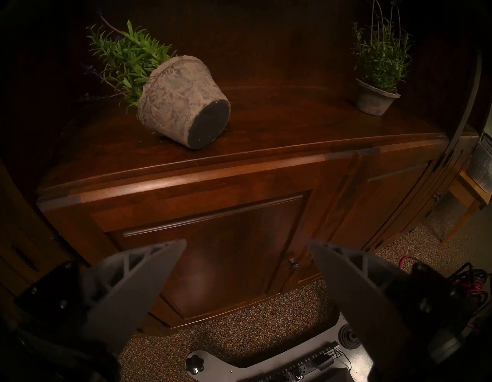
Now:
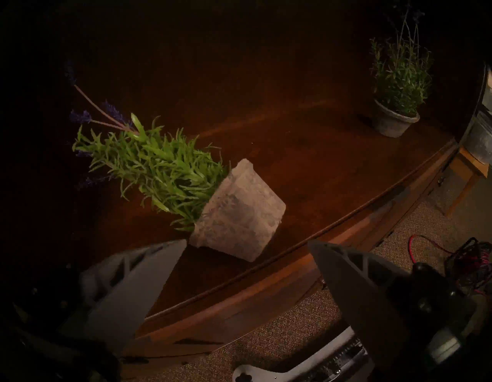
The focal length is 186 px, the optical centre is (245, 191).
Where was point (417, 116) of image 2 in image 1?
[396, 93]
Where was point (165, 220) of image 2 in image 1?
[135, 128]
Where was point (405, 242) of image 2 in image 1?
[397, 261]
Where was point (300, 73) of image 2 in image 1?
[292, 53]
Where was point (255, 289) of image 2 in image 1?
[190, 179]
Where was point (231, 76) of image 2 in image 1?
[226, 42]
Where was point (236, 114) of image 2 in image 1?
[228, 78]
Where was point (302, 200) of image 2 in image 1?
[261, 131]
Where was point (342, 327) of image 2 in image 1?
[315, 333]
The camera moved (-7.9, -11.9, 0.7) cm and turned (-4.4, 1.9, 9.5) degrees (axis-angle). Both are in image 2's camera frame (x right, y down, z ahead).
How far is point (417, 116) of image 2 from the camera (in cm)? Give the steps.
Match in image 1: (396, 93)
Lens distortion: too large to triangulate
Estimated depth ≈ 30.5 cm
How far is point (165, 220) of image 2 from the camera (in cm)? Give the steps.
Match in image 1: (135, 128)
Lens distortion: too large to triangulate
Estimated depth ≈ 23.4 cm
